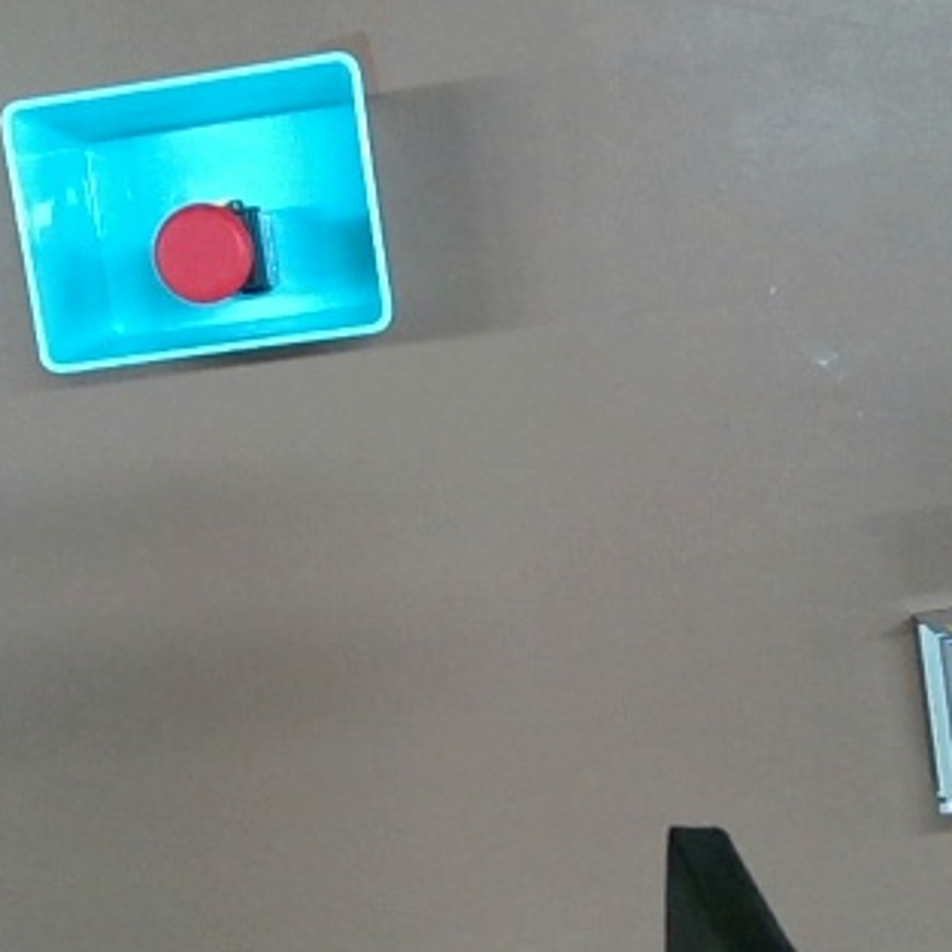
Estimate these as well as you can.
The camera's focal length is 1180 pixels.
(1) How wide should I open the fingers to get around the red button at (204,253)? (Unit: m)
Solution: Roughly 0.038 metres.
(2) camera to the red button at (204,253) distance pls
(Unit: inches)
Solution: Approximately 17.9 inches.
